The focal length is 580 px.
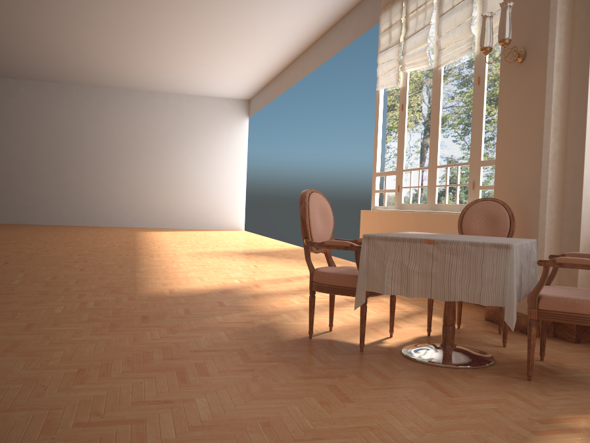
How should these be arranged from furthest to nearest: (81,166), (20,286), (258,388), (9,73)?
(81,166) > (9,73) > (20,286) > (258,388)

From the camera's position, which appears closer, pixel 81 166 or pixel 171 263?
pixel 171 263

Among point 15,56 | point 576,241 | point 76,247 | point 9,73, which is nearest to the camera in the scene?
point 576,241

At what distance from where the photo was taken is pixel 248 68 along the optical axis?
45.1ft

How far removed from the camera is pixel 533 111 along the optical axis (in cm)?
401

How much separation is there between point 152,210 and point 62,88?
4.20 metres

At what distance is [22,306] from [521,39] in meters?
4.09

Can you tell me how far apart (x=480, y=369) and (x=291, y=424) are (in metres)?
1.32

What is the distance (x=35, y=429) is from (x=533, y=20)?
3.87 meters

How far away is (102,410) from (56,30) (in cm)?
1074

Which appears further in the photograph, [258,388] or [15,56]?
[15,56]

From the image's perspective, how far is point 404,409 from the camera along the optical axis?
2386mm

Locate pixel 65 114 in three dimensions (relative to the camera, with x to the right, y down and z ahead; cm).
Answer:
(-648, -301, 1650)

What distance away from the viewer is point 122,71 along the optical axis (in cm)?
1461

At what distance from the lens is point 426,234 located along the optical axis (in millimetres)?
3551

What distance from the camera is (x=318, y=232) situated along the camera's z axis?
12.0 ft

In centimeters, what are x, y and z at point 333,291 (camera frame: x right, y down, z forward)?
(23, 41, 340)

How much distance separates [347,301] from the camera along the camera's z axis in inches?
200

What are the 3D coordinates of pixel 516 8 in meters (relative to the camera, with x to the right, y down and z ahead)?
(1.61, -1.54, 4.23)

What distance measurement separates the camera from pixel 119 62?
1370 cm

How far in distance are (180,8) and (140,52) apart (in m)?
3.39

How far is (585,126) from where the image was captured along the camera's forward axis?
3740 mm

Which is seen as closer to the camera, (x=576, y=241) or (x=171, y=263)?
(x=576, y=241)
